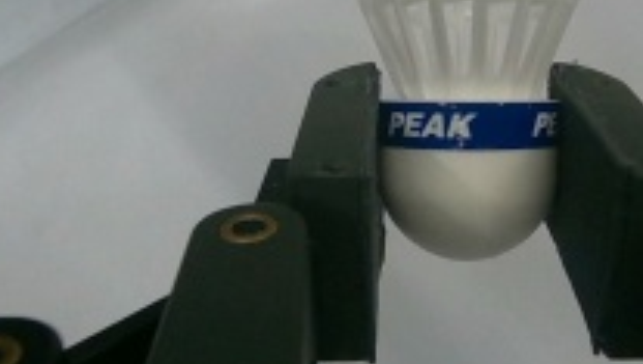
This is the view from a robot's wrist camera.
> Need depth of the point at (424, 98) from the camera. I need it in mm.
Approximately 99 millimetres
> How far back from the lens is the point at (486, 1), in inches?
Approximately 4 inches
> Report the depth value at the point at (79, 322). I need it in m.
Approximately 0.19 metres
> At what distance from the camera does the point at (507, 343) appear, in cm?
Approximately 17 centimetres
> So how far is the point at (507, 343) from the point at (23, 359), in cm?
Approximately 14 centimetres
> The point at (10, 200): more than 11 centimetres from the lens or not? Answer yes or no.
Yes
